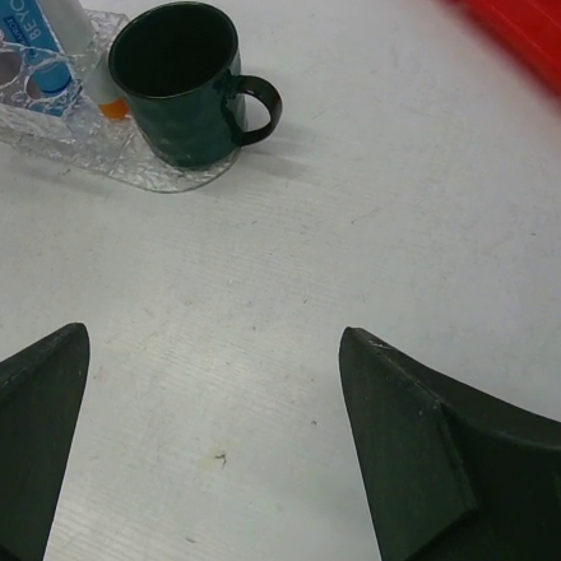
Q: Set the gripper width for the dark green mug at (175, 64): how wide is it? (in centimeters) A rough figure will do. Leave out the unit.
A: 8
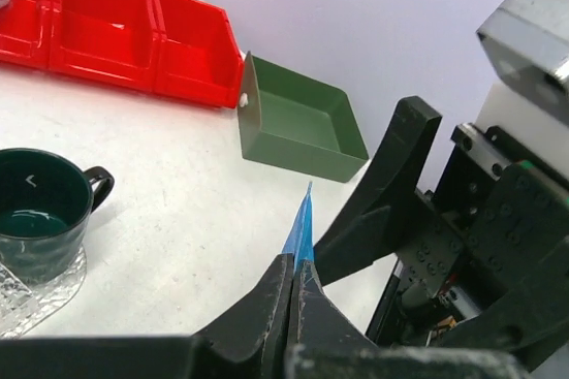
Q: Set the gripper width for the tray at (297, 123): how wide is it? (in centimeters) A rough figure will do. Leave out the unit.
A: 21
